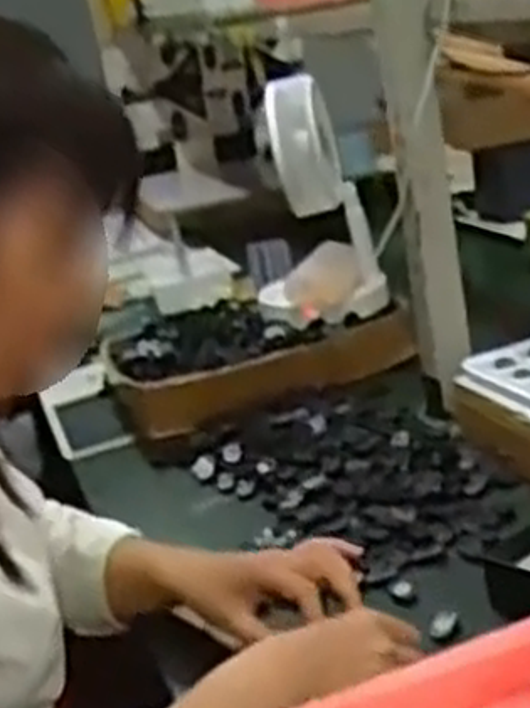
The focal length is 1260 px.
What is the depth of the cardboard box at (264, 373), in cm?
154.8
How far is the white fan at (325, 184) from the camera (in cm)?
154.0
